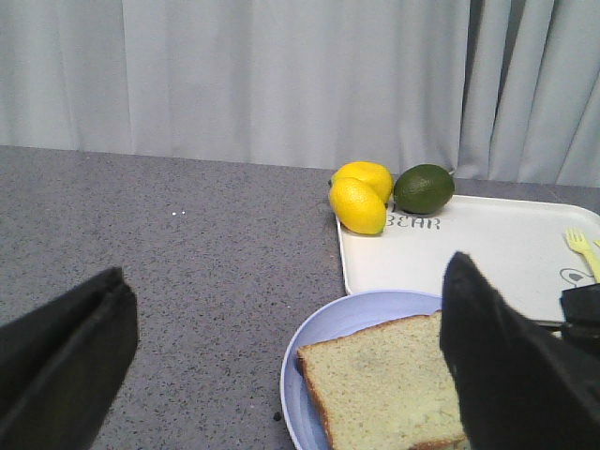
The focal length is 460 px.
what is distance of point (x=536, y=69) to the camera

0.695 meters

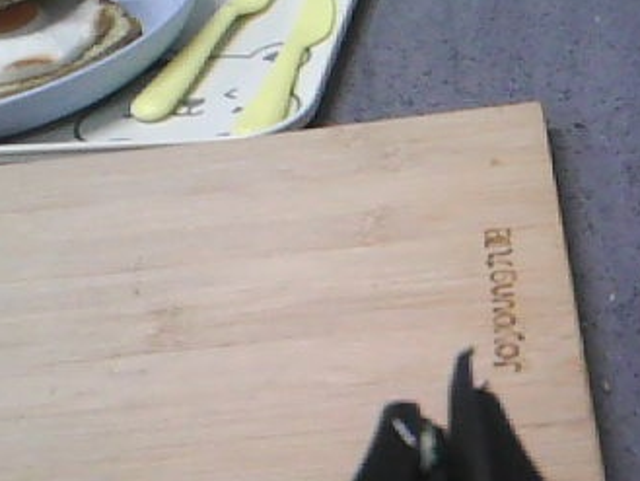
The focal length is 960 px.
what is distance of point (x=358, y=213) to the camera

0.371 meters

